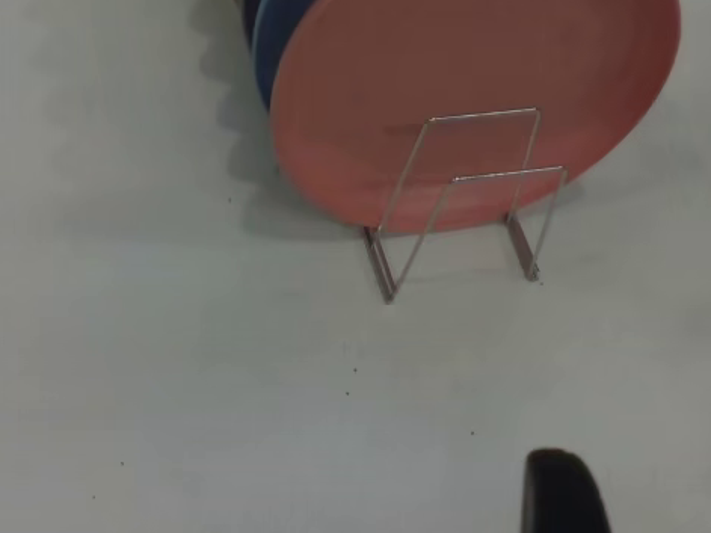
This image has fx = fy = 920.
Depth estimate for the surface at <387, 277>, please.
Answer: ~502 mm
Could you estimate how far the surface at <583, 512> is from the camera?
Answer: ~103 mm
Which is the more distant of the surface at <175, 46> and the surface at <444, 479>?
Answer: the surface at <175, 46>
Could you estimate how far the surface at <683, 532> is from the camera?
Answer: ~448 mm
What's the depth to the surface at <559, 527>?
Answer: ~100 mm
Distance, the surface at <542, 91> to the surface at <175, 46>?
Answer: ~228 mm
